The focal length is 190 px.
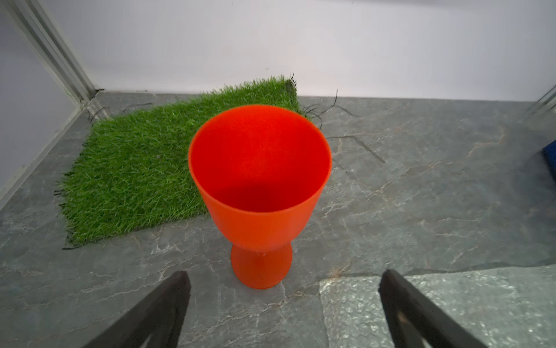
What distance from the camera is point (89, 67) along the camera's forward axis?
38.9 centimetres

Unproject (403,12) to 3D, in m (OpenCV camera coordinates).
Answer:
(0.254, -0.304, 0.396)

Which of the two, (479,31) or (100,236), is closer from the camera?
(100,236)

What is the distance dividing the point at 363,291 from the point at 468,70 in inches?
22.48

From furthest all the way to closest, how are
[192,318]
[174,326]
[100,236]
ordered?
1. [100,236]
2. [192,318]
3. [174,326]

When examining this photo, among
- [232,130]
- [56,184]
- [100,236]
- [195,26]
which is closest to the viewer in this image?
[232,130]

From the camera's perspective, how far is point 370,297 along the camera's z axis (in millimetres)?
221

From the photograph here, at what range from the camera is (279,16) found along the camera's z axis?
0.38m

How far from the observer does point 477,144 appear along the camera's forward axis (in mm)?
405

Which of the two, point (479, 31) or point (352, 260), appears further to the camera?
point (479, 31)

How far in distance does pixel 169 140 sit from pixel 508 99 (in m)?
0.86

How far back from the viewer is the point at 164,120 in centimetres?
30.9

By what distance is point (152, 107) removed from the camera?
0.39 metres

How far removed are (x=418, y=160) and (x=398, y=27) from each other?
27.2cm

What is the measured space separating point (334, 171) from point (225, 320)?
0.802ft

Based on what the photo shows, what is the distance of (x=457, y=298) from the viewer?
227 mm

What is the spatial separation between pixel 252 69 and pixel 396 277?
449 millimetres

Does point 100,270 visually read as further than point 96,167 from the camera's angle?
No

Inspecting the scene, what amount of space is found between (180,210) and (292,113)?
0.650 feet

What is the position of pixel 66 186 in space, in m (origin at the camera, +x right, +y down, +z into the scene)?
(-0.260, 0.018, 0.237)

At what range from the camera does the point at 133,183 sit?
25.1 centimetres

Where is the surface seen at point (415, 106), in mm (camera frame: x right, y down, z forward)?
(334, -150, 479)

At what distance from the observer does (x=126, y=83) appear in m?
0.42
